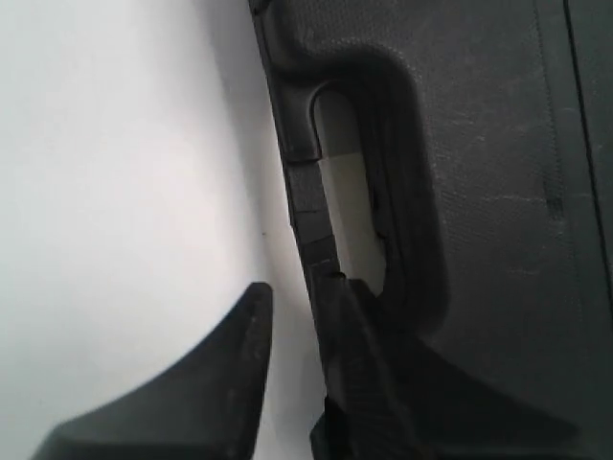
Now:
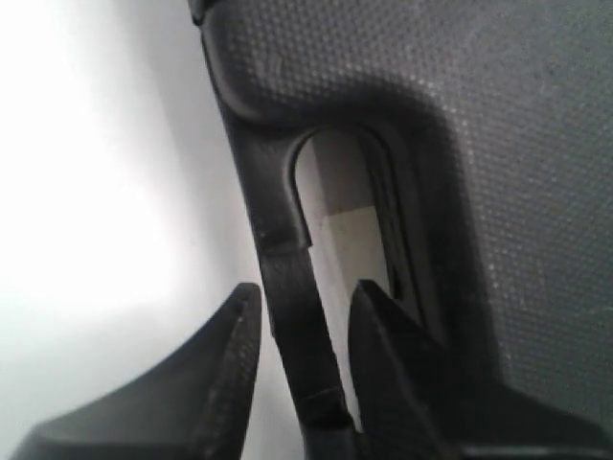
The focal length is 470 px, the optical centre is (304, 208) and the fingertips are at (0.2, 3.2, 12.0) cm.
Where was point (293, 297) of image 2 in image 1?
[307, 195]
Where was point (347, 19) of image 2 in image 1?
[353, 10]
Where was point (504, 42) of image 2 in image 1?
[444, 29]
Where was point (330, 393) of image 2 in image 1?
[330, 262]
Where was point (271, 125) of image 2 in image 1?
[304, 73]
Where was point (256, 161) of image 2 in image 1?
[290, 101]
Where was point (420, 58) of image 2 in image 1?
[394, 36]
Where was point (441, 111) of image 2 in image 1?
[406, 69]
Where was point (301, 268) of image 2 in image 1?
[313, 176]
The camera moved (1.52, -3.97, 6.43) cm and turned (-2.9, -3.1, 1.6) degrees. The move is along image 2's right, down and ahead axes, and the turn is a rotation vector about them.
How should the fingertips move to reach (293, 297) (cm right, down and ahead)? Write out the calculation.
Match in image 1: (307, 195)
Lens distortion: small
With the camera's turn undone = (307, 195) rotated by (2.9, 3.1, -1.6) degrees = (332, 171)
Parallax in y = 171 - 297 = -126 px
Pixels from centre = 171 - 208 = -37 px
Depth = (focal length · move down - pixels from centre · move ahead) / parallax = (470 · (-3.97) - (-37) · 6.43) / (-126) = (-1865.9 - (-237.91)) / (-126) = -1627.99 / (-126) = 12.9 cm
Right of the camera = (x - centre x) · depth / focal length = (293 - 304) · 12.9 / 470 = -0.3 cm
Down from the camera = (y - centre y) · depth / focal length = (297 - 208) · 12.9 / 470 = 2.4 cm
From the fingertips = (right, down, depth) - fingertips = (-0.3, 2.4, 12.9) - (0.2, 3.2, 12.0) = (-0.5, -0.8, 0.9) cm
If I closed now, would that point be between the fingertips? maybe
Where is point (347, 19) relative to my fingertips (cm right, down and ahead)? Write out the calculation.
Match in image 1: (353, 10)
Lens distortion: small
With the camera's turn undone = (353, 10) rotated by (2.9, 3.1, -1.6) degrees = (374, -22)
Parallax in y = -22 - 19 = -41 px
Pixels from centre = -22 - 208 = -230 px
Depth = (focal length · move down - pixels from centre · move ahead) / parallax = (470 · (-3.97) - (-230) · 6.43) / (-41) = (-1865.9 - (-1478.9)) / (-41) = -387 / (-41) = 9.4 cm
Right of the camera = (x - centre x) · depth / focal length = (347 - 304) · 9.4 / 470 = 0.9 cm
Down from the camera = (y - centre y) · depth / focal length = (19 - 208) · 9.4 / 470 = -3.8 cm
From the fingertips = (right, down, depth) - fingertips = (0.9, -3.8, 9.4) - (0.2, 3.2, 12.0) = (0.7, -7.0, -2.6) cm
If I closed now, would that point be between the fingertips? no
